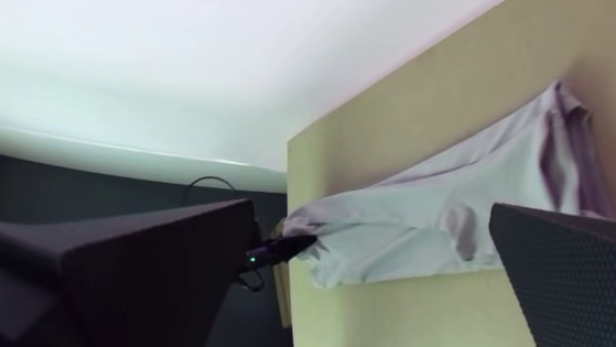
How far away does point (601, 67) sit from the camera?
0.963 ft

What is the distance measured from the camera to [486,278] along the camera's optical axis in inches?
17.04

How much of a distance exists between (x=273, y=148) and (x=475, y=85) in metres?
0.784

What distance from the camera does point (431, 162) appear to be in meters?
0.534

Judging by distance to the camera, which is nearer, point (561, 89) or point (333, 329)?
point (561, 89)

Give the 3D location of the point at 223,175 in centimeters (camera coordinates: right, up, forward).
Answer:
(-36.9, -1.6, 162.3)

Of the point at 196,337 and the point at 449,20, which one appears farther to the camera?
the point at 449,20

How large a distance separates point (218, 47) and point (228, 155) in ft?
2.269

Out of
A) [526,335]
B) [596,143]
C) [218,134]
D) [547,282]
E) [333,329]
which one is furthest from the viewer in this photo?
[218,134]

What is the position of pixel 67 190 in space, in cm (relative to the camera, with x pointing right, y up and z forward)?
(-122.8, -13.1, 164.9)

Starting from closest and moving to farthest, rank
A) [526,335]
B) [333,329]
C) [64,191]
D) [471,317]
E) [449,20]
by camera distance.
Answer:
[526,335], [471,317], [449,20], [333,329], [64,191]

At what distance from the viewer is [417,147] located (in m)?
0.575

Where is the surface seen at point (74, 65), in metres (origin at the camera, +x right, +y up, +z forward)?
(-0.505, 0.200, 0.669)

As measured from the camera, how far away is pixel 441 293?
505 mm

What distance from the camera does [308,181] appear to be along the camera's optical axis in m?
0.942

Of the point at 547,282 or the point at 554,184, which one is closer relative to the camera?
the point at 547,282

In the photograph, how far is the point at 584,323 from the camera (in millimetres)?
56

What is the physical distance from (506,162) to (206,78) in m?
0.580

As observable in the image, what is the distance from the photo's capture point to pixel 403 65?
2.020 ft

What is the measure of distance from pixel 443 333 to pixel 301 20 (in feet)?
1.677

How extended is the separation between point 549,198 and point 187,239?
379 millimetres

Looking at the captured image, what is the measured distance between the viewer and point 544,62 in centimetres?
36.2

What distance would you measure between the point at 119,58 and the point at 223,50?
0.223 meters
